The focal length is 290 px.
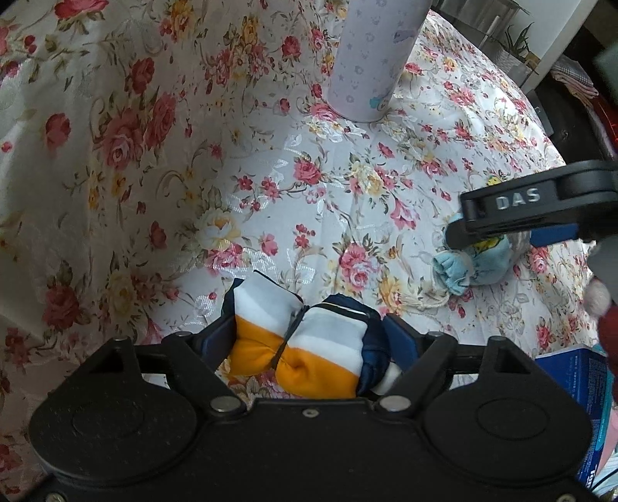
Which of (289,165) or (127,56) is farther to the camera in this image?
(289,165)

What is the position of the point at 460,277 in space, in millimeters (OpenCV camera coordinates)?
(99, 17, 172)

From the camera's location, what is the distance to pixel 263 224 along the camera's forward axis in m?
0.19

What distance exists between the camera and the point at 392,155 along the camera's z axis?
0.778ft

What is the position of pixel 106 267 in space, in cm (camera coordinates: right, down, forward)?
(-10.3, 0.8, 11.9)

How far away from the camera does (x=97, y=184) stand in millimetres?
97

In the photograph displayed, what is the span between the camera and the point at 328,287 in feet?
0.59

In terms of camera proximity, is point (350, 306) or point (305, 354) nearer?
point (305, 354)

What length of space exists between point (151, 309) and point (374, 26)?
0.816 ft

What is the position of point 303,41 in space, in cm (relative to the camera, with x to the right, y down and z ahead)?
(-0.7, -20.0, 22.1)

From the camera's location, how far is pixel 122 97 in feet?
0.30

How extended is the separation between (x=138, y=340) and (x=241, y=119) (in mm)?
169

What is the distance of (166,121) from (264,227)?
93 mm

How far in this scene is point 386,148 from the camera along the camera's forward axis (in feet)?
0.79

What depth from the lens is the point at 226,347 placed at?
0.12 m

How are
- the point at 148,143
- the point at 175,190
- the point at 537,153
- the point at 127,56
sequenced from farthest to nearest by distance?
the point at 537,153
the point at 175,190
the point at 148,143
the point at 127,56

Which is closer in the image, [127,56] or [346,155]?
[127,56]

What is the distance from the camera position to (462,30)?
515 millimetres

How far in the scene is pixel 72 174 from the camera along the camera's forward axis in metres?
0.08

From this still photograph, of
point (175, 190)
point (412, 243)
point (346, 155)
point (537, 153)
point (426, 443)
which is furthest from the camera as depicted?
point (537, 153)

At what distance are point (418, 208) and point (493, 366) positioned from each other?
0.545 feet

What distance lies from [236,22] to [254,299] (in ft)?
0.61

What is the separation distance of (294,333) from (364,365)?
3.3cm
